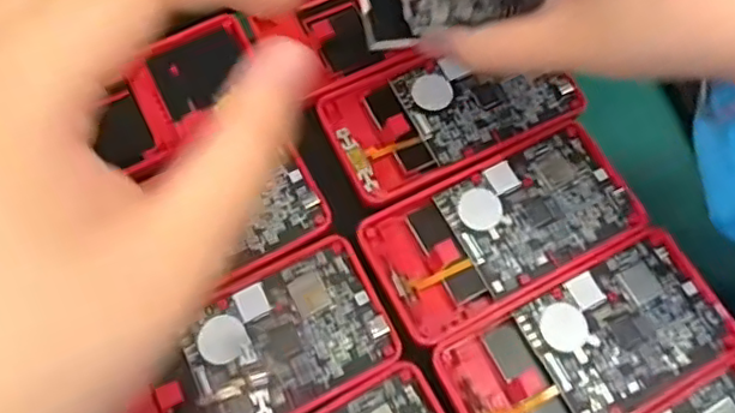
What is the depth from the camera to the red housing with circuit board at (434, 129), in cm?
33.8
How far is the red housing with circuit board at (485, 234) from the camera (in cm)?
31.1
